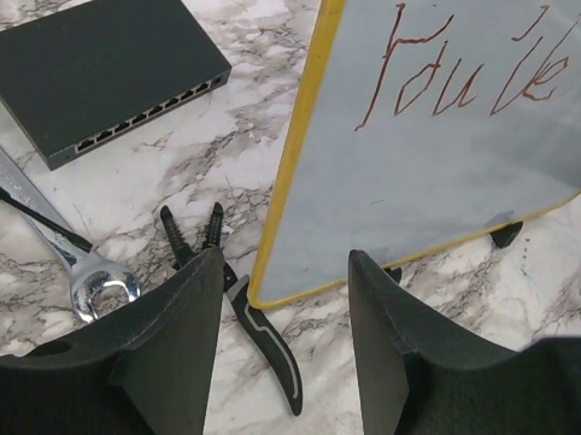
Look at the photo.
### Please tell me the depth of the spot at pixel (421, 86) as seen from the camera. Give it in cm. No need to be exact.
Around 20 cm.

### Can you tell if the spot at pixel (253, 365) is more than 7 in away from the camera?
yes

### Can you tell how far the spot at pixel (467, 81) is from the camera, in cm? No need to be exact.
21 cm from the camera.

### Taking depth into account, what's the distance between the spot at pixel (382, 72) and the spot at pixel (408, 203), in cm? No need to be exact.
~13 cm

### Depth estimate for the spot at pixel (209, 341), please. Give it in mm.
129 mm.

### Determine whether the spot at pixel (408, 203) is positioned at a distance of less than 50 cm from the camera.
yes

